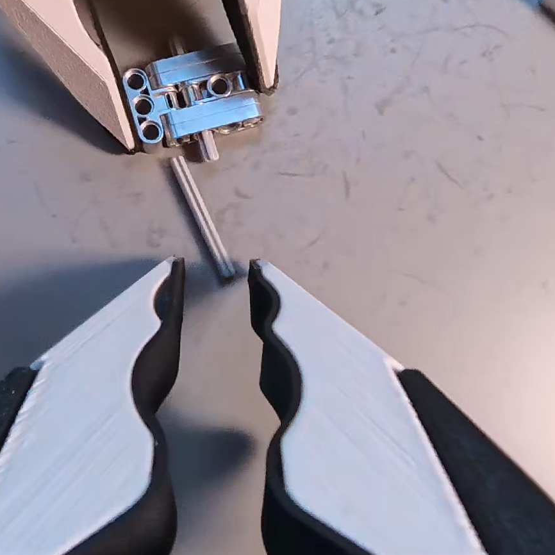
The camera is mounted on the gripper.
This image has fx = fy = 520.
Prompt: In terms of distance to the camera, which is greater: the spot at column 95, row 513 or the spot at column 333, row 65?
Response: spot at column 333, row 65

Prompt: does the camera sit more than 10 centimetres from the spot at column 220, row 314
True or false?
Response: true

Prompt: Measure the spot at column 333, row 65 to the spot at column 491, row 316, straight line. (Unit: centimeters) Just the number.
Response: 9.3

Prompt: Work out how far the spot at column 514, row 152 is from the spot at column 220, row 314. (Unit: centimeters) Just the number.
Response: 10.7

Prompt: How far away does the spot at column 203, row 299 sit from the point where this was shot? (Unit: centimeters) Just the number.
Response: 15.5

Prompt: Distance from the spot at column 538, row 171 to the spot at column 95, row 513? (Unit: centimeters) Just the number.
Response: 16.7

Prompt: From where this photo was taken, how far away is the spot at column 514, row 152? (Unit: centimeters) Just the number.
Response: 17.7

